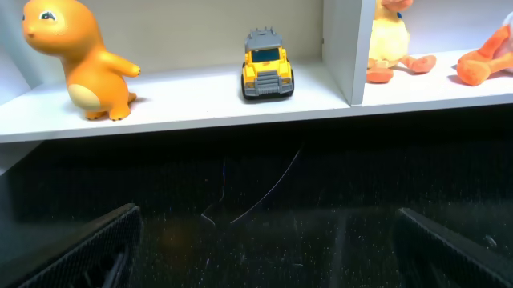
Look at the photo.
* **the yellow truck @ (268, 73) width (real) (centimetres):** 5.3
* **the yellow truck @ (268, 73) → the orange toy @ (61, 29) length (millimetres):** 214
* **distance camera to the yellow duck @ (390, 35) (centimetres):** 33.4
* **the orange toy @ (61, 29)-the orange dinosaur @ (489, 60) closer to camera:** orange toy
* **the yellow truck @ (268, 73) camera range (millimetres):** 296
